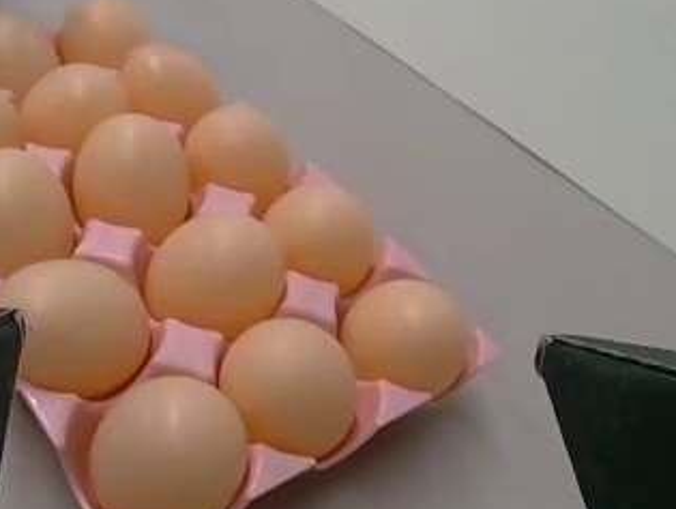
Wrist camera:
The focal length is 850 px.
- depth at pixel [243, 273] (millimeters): 253
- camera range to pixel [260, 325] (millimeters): 243
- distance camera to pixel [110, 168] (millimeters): 274
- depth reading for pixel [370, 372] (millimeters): 260
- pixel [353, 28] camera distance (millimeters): 490
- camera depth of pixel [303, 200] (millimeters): 284
